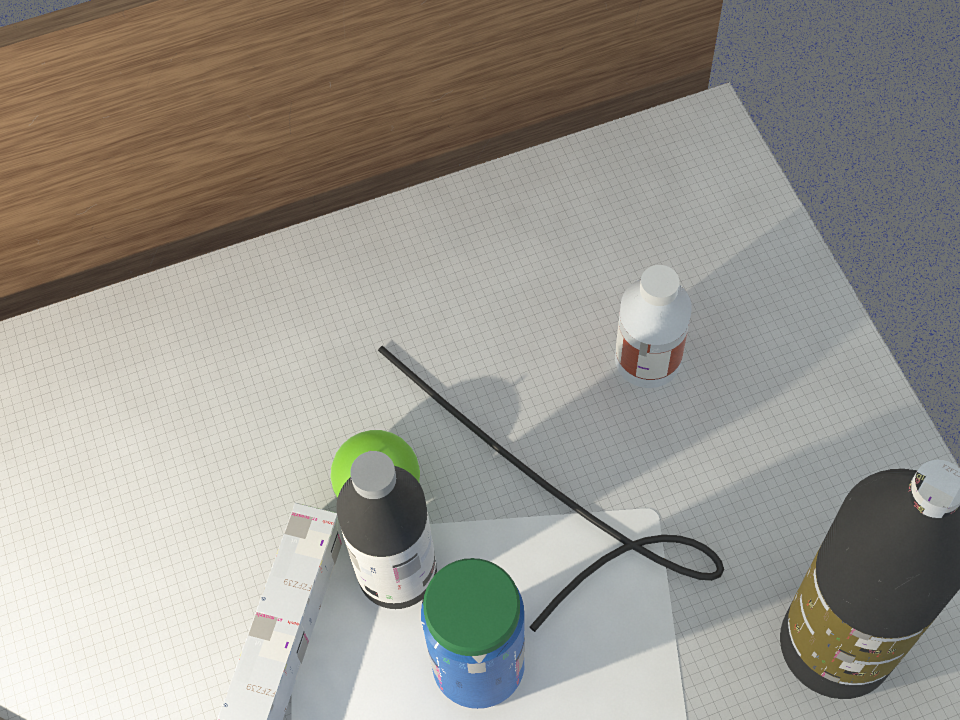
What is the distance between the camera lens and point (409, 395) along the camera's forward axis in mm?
1194

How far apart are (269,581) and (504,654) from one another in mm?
212

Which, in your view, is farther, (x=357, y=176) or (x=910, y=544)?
(x=357, y=176)

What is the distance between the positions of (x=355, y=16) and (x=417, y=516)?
0.435 metres

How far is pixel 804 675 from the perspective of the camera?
1052 mm

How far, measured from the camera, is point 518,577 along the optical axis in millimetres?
1113

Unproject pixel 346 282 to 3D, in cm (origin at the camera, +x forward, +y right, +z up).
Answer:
(125.0, -11.9, 6.9)

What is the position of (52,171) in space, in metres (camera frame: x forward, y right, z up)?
(1.183, -0.362, 0.159)

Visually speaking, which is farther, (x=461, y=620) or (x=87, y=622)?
(x=87, y=622)

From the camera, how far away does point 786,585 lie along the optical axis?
1104mm

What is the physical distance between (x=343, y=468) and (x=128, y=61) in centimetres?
36.5

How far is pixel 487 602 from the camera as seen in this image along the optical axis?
37.42 inches

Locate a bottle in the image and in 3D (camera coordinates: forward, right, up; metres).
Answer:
(652, 328), at (1.109, 0.137, 0.025)

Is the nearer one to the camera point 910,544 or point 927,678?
point 910,544

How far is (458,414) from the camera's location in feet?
3.859

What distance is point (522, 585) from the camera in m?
1.110

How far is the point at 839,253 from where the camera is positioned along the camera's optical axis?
230.2 centimetres

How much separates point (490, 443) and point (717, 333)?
223mm
